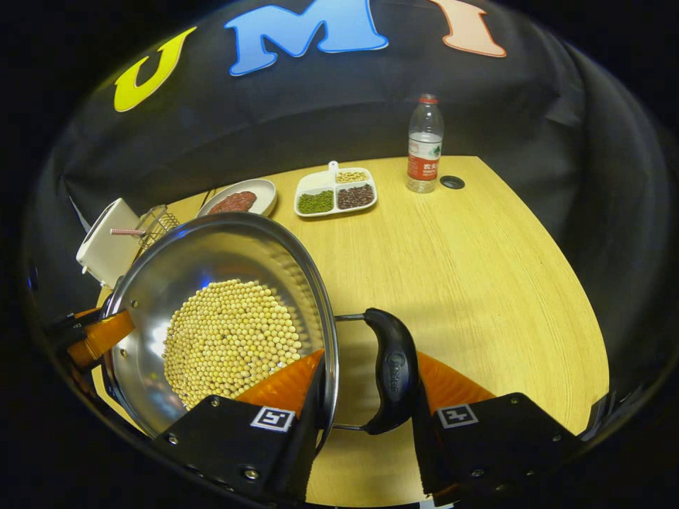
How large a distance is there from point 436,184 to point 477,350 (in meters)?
0.369

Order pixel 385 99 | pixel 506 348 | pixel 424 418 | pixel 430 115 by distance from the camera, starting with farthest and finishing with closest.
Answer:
pixel 385 99, pixel 430 115, pixel 506 348, pixel 424 418

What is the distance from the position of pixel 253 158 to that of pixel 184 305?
0.495 m

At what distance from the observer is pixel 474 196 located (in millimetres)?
380

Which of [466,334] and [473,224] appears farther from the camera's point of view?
[473,224]

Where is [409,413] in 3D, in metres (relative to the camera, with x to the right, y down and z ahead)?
(0.031, 0.086, 0.078)

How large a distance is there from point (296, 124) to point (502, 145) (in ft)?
1.729

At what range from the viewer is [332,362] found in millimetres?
103

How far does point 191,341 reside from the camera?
0.182 m

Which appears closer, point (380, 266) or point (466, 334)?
point (466, 334)

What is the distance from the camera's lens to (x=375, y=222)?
14.63 inches

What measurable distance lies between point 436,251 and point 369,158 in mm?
364

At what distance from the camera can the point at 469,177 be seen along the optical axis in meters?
0.427

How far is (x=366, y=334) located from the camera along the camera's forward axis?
242 mm

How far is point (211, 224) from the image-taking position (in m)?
0.199

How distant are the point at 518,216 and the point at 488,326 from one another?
26.3cm

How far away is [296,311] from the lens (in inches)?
7.27

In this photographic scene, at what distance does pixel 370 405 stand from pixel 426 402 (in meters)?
0.156

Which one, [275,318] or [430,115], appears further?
[430,115]

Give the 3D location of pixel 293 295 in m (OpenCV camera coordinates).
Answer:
(-0.040, 0.040, 0.188)

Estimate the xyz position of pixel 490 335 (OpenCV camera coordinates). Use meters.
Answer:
(0.176, 0.108, 0.207)

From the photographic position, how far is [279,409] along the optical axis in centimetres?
6.5

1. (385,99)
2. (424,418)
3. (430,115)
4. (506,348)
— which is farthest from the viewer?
(385,99)
